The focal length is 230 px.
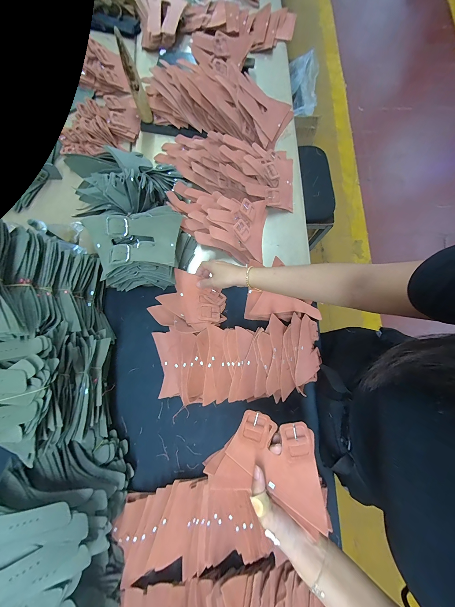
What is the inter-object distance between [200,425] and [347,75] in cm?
273.1

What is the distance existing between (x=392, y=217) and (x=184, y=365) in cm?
175.3

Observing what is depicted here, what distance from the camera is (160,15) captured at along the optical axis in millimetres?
717

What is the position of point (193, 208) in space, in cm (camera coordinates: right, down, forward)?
(-9.2, -25.5, 60.6)

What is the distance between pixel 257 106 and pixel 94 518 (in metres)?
1.03

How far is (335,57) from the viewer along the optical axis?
1640mm

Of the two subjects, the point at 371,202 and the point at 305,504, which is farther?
the point at 371,202

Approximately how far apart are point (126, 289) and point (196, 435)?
395 mm

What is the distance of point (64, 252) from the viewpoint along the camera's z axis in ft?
1.45

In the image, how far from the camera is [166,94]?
641 mm

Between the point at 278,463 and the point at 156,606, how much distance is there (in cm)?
40.2

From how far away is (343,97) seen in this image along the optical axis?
1566 millimetres

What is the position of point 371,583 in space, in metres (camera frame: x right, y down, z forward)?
(0.176, 0.344, 0.277)

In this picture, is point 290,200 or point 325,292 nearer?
point 325,292

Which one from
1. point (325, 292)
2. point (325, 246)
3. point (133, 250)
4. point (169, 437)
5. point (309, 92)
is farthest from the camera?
point (325, 246)

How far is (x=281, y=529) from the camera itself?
0.975 feet

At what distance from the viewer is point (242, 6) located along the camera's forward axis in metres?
0.79

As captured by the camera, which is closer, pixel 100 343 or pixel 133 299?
pixel 100 343

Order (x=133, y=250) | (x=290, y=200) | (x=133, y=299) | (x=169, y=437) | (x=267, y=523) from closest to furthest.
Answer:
(x=267, y=523)
(x=133, y=250)
(x=169, y=437)
(x=133, y=299)
(x=290, y=200)

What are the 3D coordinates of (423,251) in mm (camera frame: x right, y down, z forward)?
(1248, -334, 1437)

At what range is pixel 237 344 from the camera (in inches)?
19.65

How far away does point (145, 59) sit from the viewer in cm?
76.3

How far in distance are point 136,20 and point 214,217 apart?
78.3 cm
